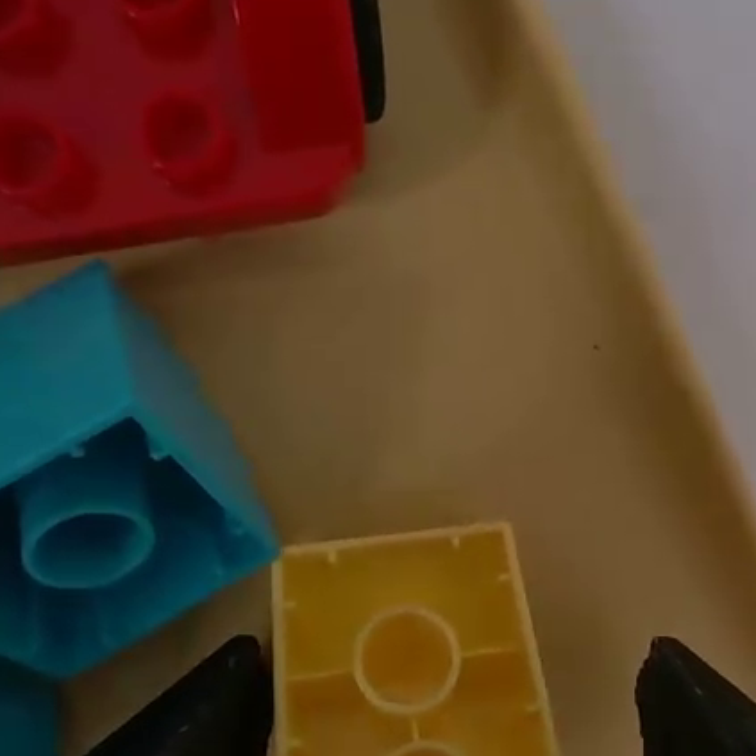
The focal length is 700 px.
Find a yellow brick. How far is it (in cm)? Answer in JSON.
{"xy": [410, 653], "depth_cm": 8.8}
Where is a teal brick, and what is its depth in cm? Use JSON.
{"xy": [15, 406], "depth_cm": 7.2}
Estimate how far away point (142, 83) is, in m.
0.08
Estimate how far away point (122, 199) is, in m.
0.08
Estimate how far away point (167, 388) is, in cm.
8.1
